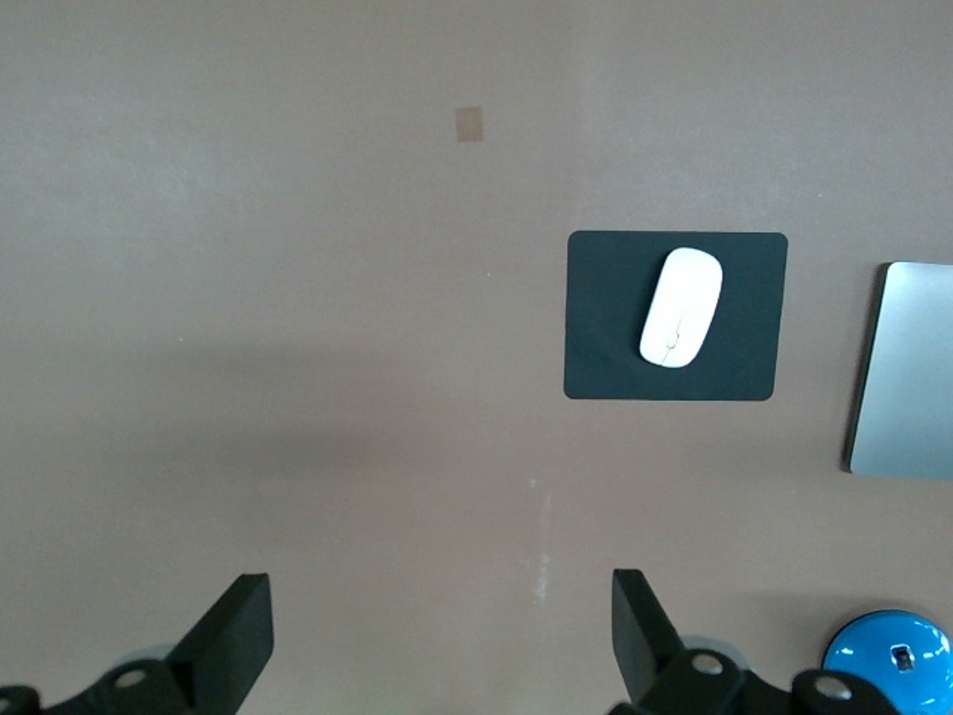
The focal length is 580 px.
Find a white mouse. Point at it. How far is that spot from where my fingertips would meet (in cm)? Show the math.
Where the fingertips would meet: pixel (444, 582), depth ≈ 16.4 cm
White mouse: pixel (690, 282), depth ≈ 52.8 cm
Forward = object depth - fingertip depth = 52.8 - 16.4 = 36.4 cm
Right of the fingertips ≈ 20.2 cm
Down from the fingertips ≈ -13.7 cm
Straight-line distance = sqrt(forward^2 + right^2 + down^2) = sqrt(36.4^2 + 20.2^2 + (-13.7)^2) = 43.8 cm
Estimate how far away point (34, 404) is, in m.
0.58
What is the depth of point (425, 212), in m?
0.54
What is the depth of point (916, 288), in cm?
54.3
